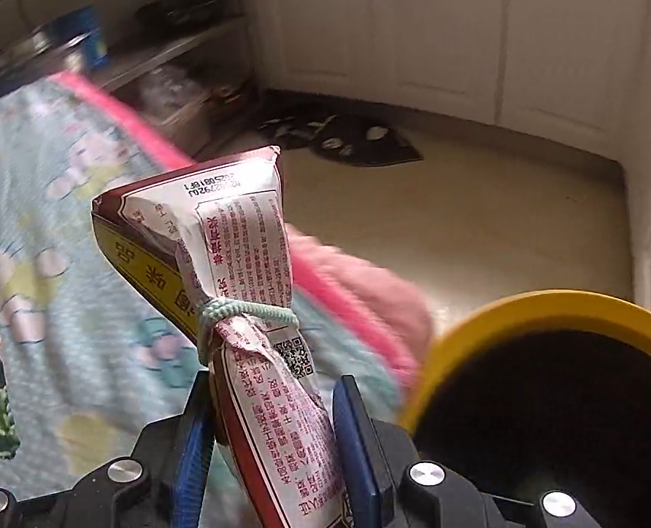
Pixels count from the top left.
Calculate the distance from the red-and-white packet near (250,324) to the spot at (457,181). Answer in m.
~1.245 metres
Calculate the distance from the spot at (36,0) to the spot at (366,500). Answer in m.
~1.529 metres
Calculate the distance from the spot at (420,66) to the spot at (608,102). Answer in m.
~0.587 metres
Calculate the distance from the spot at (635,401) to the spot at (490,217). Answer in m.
~0.921 metres
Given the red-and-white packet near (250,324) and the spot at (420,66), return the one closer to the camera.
Should be the red-and-white packet near (250,324).
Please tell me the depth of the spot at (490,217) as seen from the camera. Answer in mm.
1138 millimetres, roughly.
